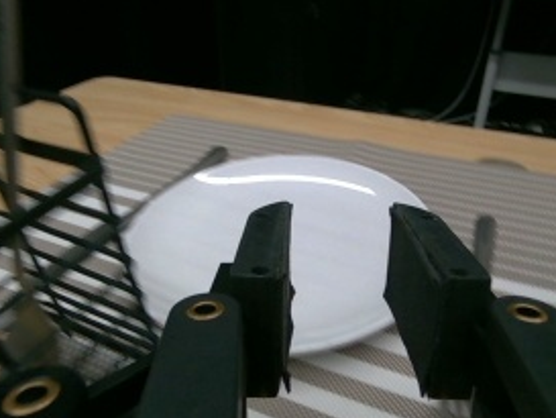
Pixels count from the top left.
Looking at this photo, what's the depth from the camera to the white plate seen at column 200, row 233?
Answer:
31.3 cm
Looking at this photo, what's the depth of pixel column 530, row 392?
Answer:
5.4 cm
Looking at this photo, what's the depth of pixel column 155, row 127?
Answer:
49.1 cm
